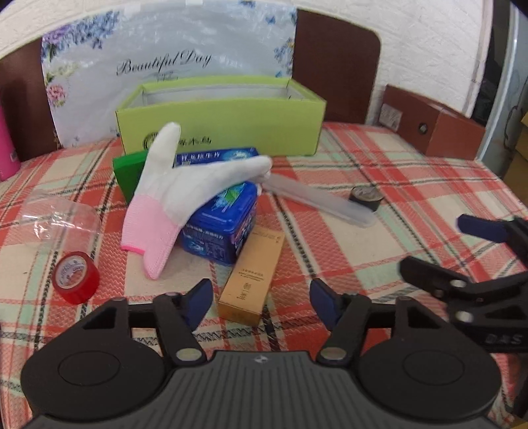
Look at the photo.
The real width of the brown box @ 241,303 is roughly 2.9 cm.
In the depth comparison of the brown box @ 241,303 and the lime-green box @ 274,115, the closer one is the brown box.
